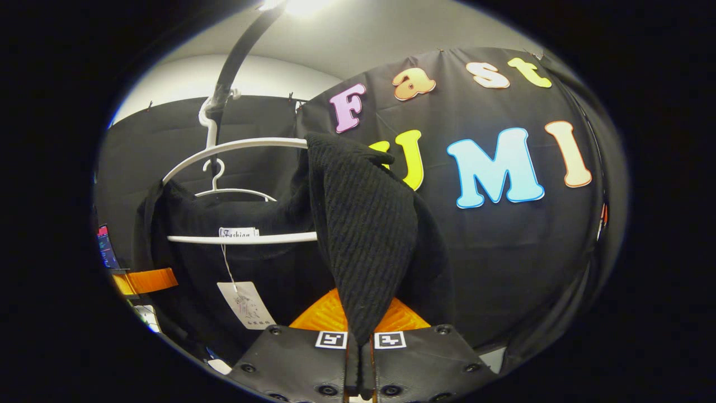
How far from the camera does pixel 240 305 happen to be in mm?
139

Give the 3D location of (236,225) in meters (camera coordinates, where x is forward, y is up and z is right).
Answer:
(0.150, -0.023, -0.125)

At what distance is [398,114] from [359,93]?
0.34 meters

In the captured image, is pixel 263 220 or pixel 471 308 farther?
pixel 471 308

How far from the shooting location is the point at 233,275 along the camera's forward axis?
14.5cm

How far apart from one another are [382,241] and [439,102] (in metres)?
0.81

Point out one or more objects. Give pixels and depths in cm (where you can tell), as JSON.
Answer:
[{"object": "hanger", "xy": [240, 146]}, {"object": "garment", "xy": [364, 224], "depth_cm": 8.8}, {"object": "rail", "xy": [235, 61]}, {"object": "paper tag", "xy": [246, 304], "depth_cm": 14.1}]

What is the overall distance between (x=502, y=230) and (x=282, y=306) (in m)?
0.66

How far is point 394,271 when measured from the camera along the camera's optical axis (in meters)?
0.08

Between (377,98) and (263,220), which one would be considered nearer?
(263,220)

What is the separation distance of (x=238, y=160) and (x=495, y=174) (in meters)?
1.34

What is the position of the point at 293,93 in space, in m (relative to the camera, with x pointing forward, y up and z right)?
(1.222, 1.138, -0.595)

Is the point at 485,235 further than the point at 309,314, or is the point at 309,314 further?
the point at 485,235

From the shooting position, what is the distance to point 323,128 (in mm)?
1039

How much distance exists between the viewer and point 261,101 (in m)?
0.98

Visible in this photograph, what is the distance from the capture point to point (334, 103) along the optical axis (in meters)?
0.97

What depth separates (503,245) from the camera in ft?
1.51

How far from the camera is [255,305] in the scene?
0.14 metres
